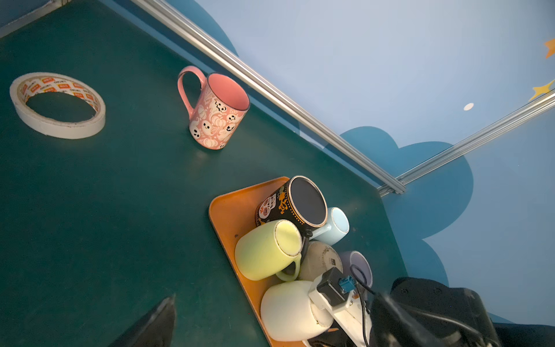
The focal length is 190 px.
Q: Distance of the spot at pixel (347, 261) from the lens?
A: approximately 0.403 meters
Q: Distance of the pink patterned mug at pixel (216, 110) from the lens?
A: approximately 0.350 meters
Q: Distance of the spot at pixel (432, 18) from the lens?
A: approximately 0.458 meters
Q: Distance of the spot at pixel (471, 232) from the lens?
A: approximately 0.659 meters
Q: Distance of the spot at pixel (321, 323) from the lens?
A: approximately 0.250 meters
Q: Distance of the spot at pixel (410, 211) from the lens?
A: approximately 0.820 meters
